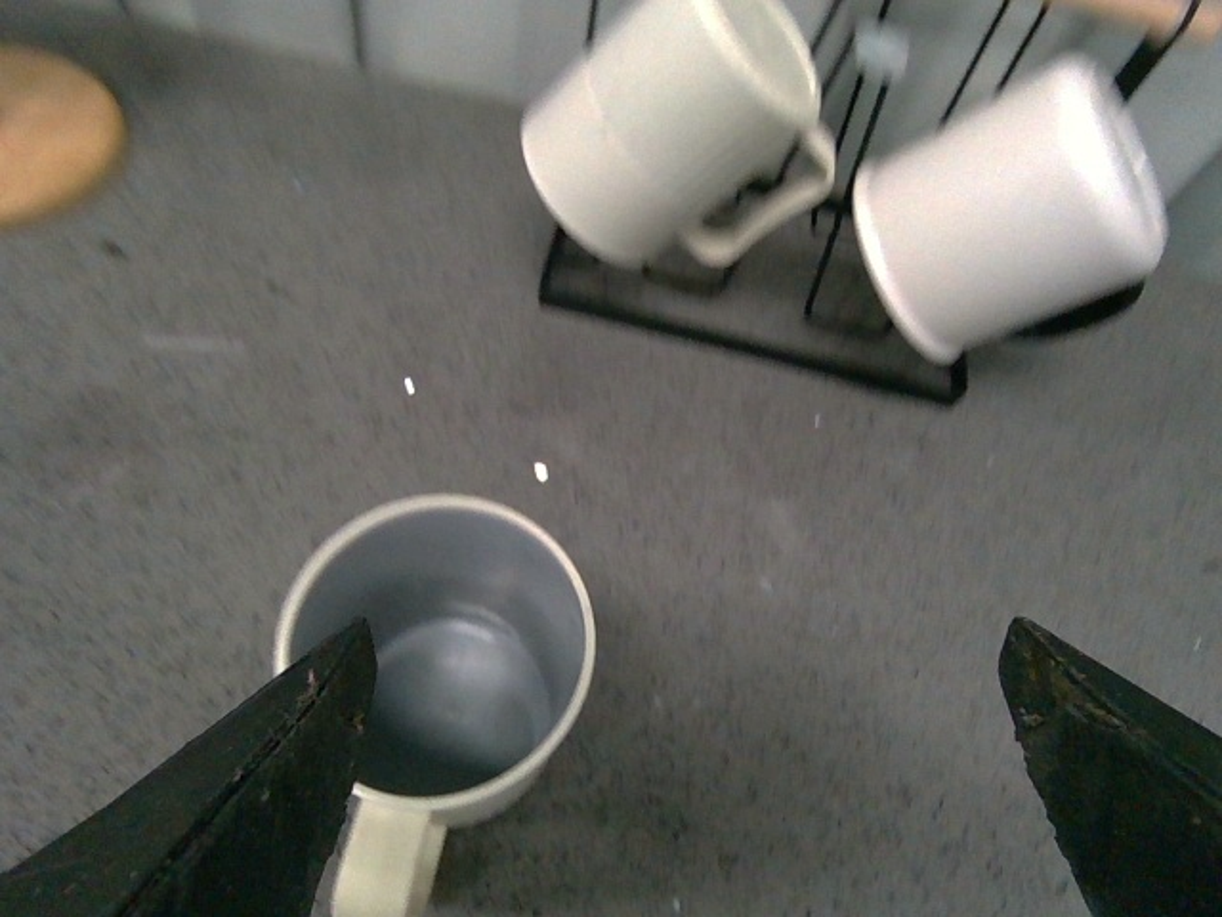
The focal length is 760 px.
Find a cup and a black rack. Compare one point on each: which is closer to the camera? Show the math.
Cup: pixel (690, 100), depth: about 26.7 cm
Black rack: pixel (842, 335), depth: about 40.3 cm
Compare the depths: 26.7 < 40.3
Answer: cup
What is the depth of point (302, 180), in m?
0.408
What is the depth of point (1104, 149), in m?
0.260
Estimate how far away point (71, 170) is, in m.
0.373
